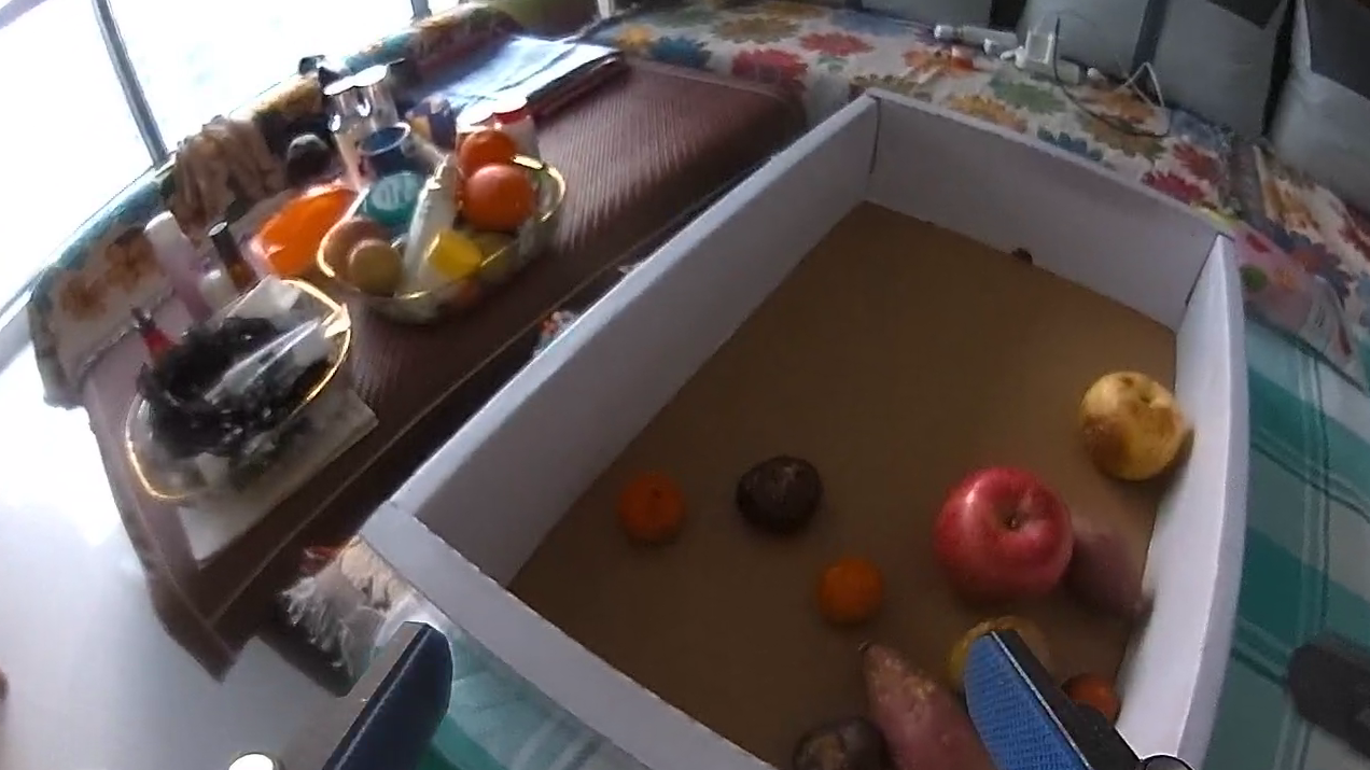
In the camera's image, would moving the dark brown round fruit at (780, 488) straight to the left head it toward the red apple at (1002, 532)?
no
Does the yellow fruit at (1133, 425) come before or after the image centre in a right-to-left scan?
before
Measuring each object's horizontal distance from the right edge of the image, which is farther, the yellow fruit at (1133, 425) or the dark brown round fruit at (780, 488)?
the dark brown round fruit
